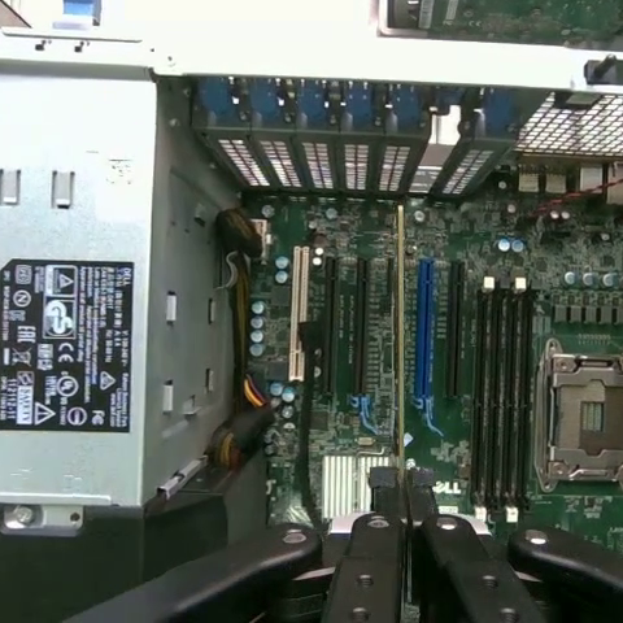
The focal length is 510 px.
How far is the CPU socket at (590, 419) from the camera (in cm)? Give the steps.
True size ~ 8.3 cm
Edge pixels: (590, 480), (592, 355)
Apparent size = sqrt((592 - 590)**2 + (480 - 355)**2) = 125 px
Depth = focal length * true size / apparent size = 510 * 8.3 / 125 = 33.9 cm
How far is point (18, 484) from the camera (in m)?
0.191
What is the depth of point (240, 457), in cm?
28.2
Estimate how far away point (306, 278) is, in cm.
32.6
